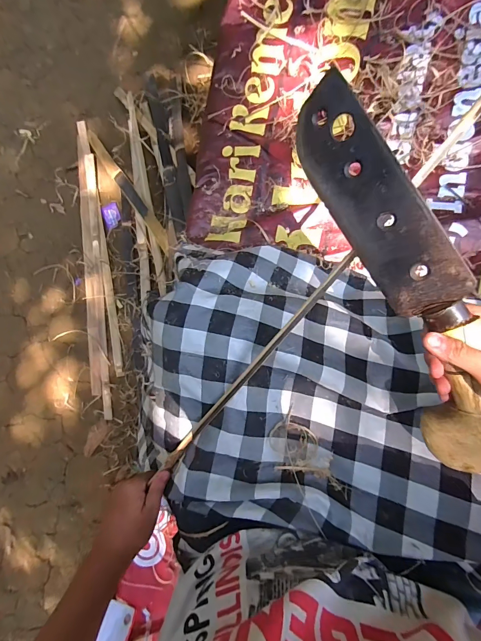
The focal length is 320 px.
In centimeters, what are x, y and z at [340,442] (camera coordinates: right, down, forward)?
(12.1, 14.8, 39.4)

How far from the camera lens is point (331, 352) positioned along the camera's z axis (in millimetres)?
403

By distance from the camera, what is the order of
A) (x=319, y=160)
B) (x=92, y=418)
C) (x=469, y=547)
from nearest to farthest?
(x=319, y=160) → (x=469, y=547) → (x=92, y=418)

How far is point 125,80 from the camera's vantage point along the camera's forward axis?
1.109m

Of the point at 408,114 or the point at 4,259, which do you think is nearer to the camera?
the point at 408,114

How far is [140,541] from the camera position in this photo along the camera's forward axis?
40.4 centimetres

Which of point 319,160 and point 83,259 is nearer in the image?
point 319,160

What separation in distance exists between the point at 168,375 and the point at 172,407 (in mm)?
42

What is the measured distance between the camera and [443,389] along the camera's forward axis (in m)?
0.295

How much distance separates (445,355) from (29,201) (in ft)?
4.387

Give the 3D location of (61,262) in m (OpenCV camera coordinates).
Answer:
(-0.632, -0.205, 1.145)

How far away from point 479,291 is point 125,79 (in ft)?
4.121

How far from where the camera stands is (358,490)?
0.388m

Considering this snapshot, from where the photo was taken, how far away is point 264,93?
617 millimetres

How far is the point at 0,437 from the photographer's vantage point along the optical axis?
113.8cm

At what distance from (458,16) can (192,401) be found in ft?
2.494

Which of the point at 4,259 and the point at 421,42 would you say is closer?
the point at 421,42

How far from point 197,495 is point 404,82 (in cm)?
72.1

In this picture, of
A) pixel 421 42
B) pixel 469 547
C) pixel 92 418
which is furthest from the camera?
pixel 92 418

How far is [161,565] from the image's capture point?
57.4 cm

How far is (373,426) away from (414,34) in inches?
25.75

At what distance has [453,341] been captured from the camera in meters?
0.266

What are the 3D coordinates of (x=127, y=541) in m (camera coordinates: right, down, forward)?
(-0.136, 0.266, 0.390)
